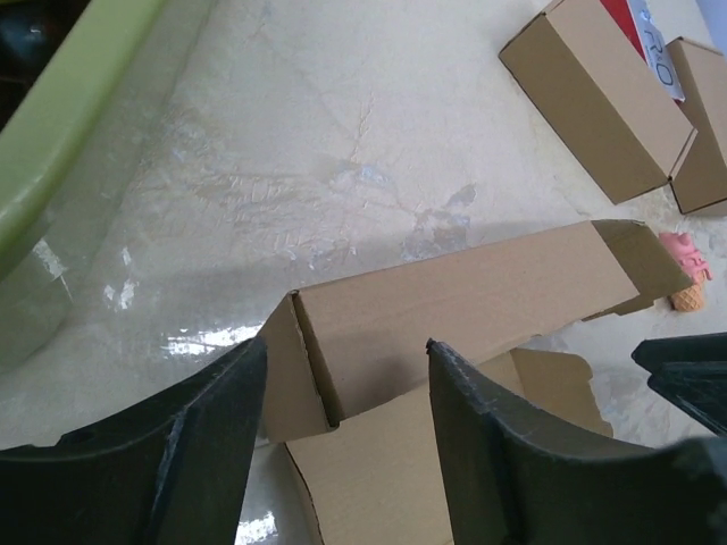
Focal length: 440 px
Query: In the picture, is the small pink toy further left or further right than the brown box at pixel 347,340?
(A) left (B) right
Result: (B) right
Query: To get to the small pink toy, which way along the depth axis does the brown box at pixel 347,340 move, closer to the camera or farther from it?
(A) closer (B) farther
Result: (B) farther
